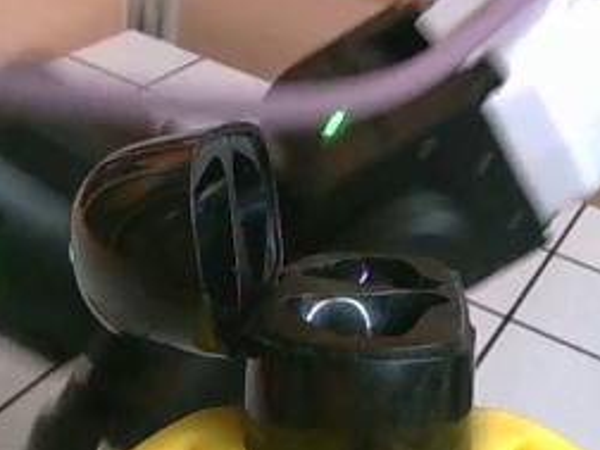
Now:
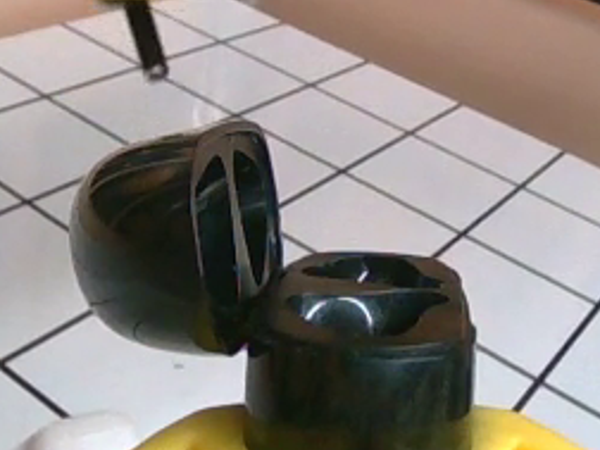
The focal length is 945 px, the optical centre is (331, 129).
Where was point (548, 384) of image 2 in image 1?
hidden
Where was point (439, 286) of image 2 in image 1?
on the gripper
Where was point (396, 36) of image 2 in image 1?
hidden
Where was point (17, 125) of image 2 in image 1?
out of view
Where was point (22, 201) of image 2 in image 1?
out of view
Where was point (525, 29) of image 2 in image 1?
hidden
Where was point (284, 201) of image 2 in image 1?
hidden
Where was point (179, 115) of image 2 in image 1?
hidden
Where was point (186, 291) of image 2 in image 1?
on the gripper
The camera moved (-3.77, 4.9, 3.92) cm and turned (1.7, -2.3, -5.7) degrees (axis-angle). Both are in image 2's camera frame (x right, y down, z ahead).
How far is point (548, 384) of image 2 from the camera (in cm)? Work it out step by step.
Match in image 1: hidden, so can't triangulate
Depth by eye: about 51.6 cm
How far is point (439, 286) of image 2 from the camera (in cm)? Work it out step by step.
Match in image 1: it moves with the camera, so can't triangulate
Depth by eye: about 8.8 cm
